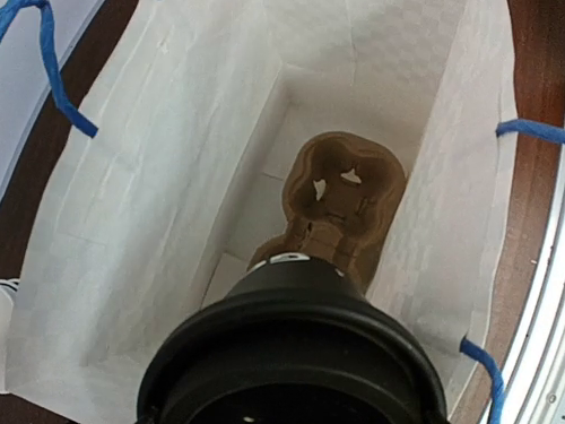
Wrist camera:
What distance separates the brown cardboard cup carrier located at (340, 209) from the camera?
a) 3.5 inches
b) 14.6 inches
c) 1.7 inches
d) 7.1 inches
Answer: b)
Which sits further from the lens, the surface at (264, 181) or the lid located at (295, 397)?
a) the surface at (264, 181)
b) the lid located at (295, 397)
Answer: a)
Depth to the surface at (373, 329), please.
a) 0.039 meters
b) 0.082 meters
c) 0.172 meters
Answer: b)
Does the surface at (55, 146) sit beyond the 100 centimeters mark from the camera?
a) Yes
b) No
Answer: b)
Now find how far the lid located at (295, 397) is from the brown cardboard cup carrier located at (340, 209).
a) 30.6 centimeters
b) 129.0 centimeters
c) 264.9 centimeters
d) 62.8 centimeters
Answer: a)
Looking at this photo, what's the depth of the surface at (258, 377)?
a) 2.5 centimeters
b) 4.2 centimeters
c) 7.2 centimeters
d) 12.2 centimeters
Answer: c)
